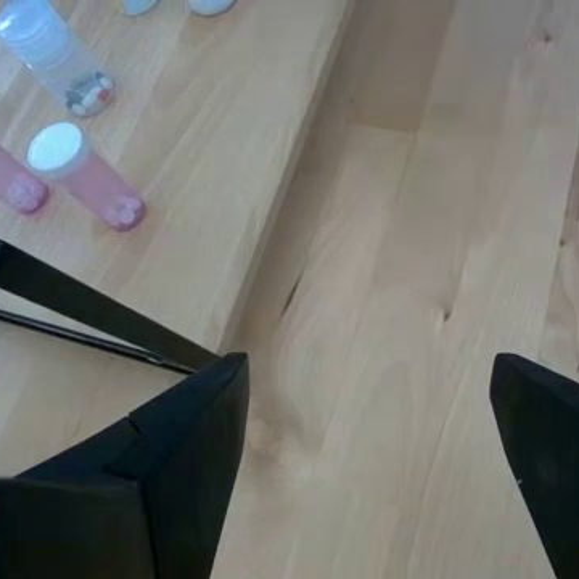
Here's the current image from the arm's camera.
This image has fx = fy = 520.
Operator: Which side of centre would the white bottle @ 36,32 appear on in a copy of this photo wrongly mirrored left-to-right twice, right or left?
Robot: Left.
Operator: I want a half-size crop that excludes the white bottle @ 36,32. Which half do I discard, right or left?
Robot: Left.
